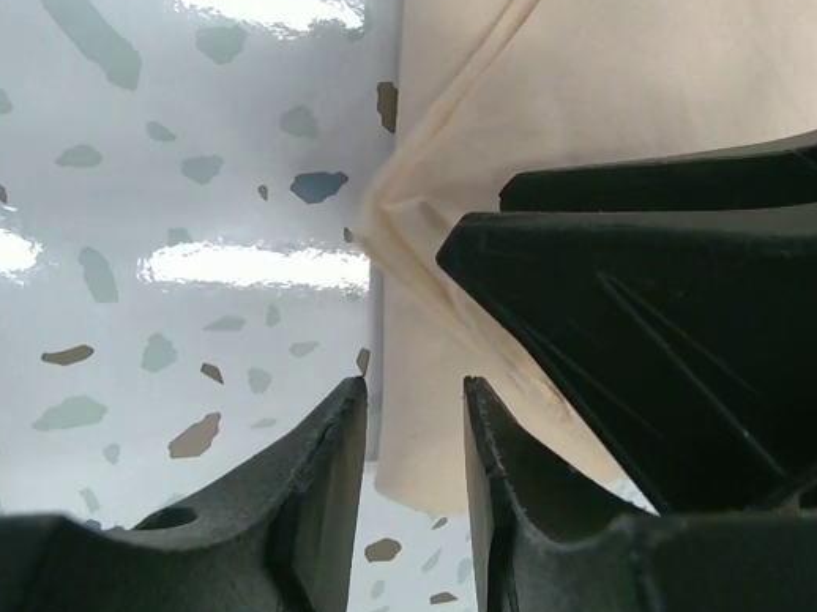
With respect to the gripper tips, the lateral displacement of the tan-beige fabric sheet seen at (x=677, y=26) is 10 centimeters right.
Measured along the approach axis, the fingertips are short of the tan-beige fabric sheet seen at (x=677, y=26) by 15 centimeters.
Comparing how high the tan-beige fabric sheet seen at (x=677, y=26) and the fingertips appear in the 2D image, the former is higher.
